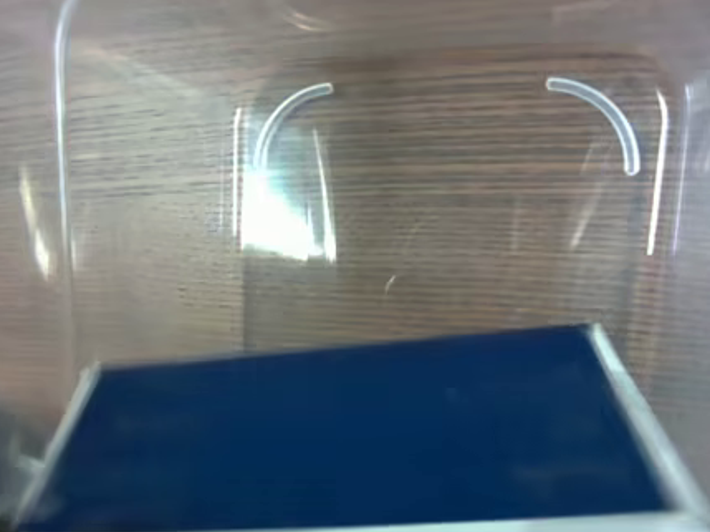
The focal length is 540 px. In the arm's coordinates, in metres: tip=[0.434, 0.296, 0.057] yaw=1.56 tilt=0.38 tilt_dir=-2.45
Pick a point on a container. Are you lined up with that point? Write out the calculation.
Container: pixel (113, 211)
Spot straight below the gripper: (387, 374)
Gap right in the picture ≈ -0.091 m
Gap up in the picture ≈ 0.047 m
Picture right, in the arm's axes = (cos(yaw), sin(yaw)) = (cos(1.56), sin(1.56)) = (0.011, 1.000)
Picture up, in the arm's axes = (-sin(yaw), cos(yaw)) = (-1.000, 0.011)
Move = gap right × picture right + gap up × picture up = -0.091 × (0.011, 1.000) + 0.047 × (-1.000, 0.011) = (-0.048, -0.090) m
New position = tip + move = (0.434, 0.296) + (-0.048, -0.090) = (0.386, 0.206) m
Length of the move = √((-0.048)² + (-0.090)²) = 0.102 m
Lined up (within 0.02 m)? 0.102 ≥ 0.02, so no
